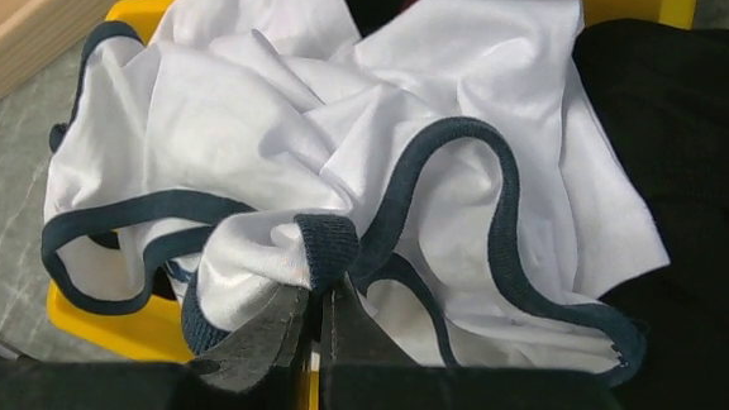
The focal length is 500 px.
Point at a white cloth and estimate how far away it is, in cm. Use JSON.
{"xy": [257, 103], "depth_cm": 21.4}
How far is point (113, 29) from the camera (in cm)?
27.6
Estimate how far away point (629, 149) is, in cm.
19.1
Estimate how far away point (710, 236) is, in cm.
17.8
